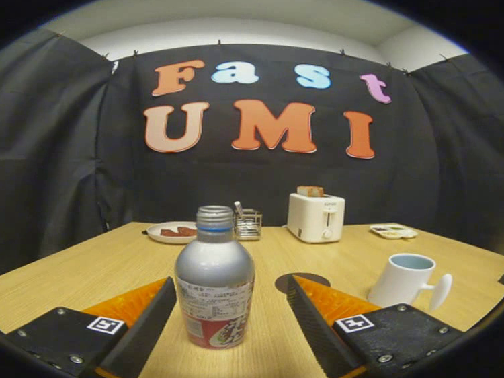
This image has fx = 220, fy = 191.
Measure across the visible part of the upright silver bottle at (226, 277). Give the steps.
Actual size ~ 7.0 cm
Opposite edges: (175, 277), (255, 277)
Size in the image = 255 - 175 = 80 px
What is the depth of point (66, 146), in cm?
77.7
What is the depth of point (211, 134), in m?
0.922
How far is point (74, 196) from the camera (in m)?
0.845
